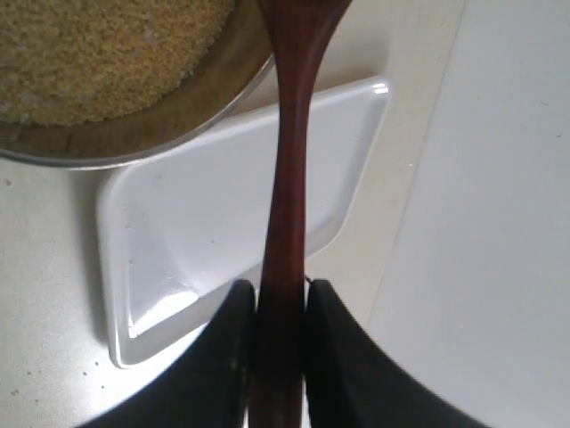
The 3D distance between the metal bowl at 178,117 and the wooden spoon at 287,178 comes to 6.8 centimetres.
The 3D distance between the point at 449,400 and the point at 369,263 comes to 31.5 centimetres.
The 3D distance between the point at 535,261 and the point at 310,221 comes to 26.6 centimetres.
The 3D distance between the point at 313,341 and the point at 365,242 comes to 51.0 centimetres.
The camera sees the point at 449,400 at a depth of 76.7 centimetres.
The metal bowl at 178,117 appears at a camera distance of 15.9 centimetres.
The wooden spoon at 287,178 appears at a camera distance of 11.0 centimetres.
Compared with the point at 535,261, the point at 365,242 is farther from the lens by 10.1 centimetres.
